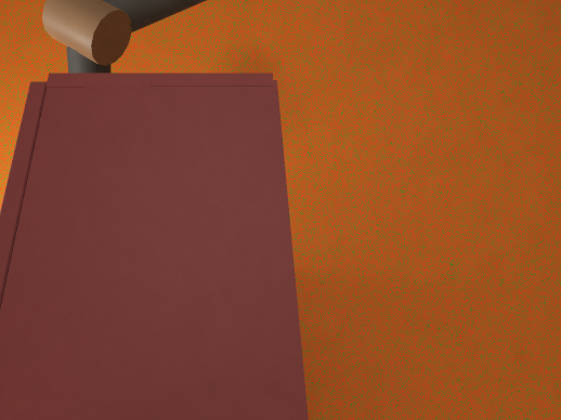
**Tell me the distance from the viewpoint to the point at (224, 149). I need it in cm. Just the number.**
33.7

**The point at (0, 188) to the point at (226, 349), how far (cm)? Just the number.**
87.4

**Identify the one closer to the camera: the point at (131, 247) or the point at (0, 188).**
point at (131, 247)

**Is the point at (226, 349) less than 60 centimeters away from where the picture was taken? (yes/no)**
yes

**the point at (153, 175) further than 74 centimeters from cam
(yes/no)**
no

